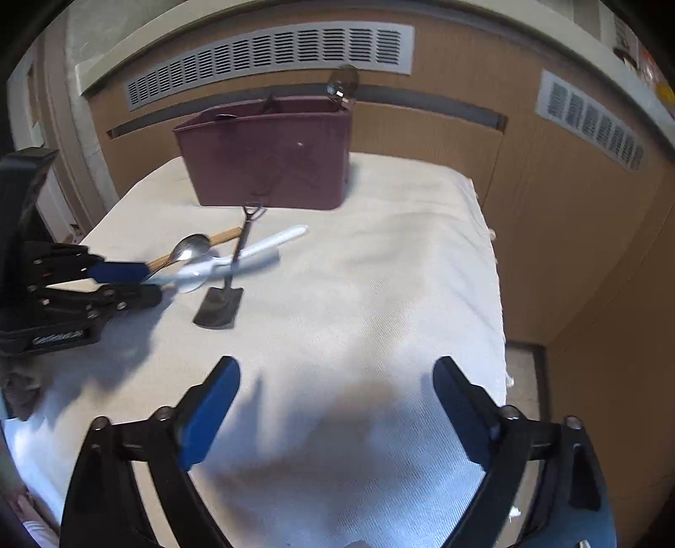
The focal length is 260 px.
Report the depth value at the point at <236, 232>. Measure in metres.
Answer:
0.233 metres
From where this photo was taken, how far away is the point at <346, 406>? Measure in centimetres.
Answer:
13.4 centimetres
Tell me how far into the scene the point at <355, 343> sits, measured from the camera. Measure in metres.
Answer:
0.160 metres
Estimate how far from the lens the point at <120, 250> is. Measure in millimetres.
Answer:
227 millimetres
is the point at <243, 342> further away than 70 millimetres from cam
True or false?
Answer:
true
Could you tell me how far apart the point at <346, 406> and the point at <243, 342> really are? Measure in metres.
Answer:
0.079 metres
